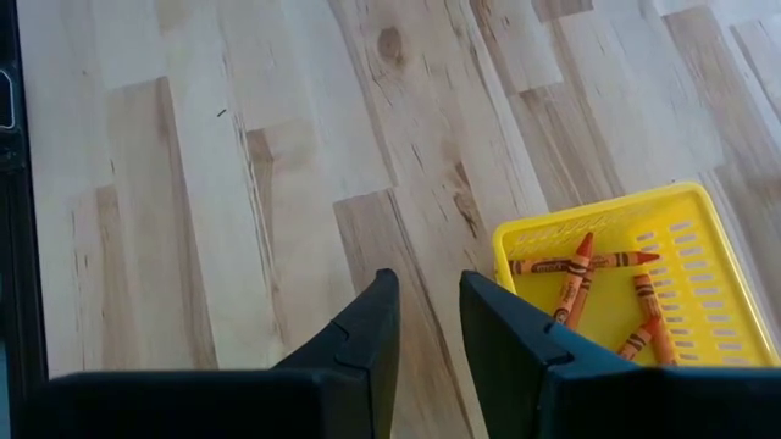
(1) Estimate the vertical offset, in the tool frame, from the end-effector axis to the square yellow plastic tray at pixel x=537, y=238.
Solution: The up/down move of the end effector in its own frame that lines it up with the square yellow plastic tray at pixel x=537, y=238 is 2.7 cm down.
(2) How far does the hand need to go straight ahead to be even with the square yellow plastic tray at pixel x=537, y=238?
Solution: In the gripper's forward direction, the gap from the tips to the square yellow plastic tray at pixel x=537, y=238 measures 9.7 cm.
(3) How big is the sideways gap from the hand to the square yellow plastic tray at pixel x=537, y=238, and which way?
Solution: The sideways correction needed to align the end effector with the square yellow plastic tray at pixel x=537, y=238 is 6.3 cm to the right.
